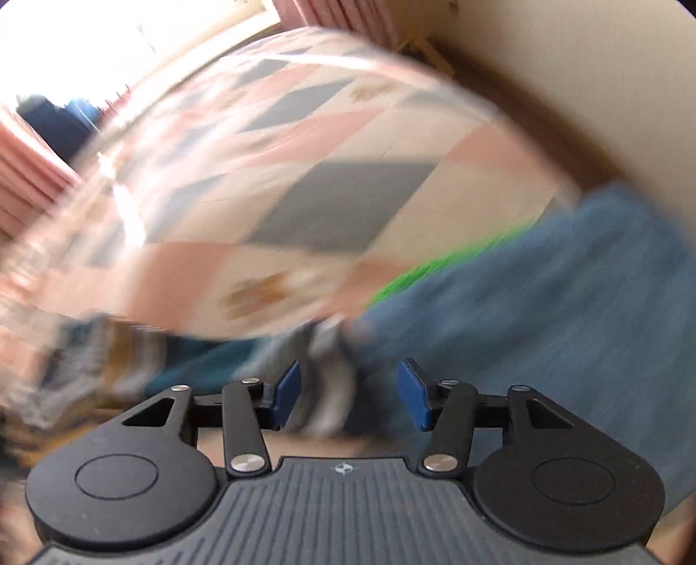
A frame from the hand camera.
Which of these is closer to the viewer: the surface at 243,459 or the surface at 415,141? the surface at 243,459
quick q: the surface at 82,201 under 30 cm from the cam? no
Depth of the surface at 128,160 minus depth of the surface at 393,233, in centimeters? 41.9 cm
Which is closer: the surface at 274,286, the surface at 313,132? the surface at 274,286
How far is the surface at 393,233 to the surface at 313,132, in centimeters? 20.3 cm
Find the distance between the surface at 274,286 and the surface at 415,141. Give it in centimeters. 23.1 cm
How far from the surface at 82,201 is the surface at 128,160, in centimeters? 24.8 cm
